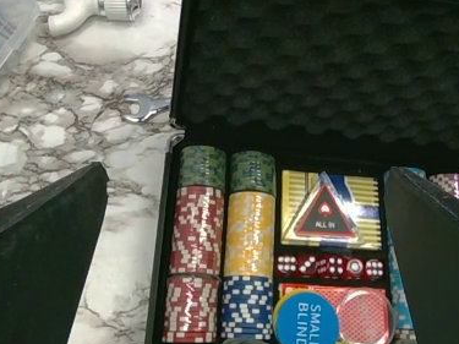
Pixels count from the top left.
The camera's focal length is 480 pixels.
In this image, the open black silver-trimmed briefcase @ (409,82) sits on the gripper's right.
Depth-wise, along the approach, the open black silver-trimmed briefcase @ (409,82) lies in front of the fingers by 168 millimetres.
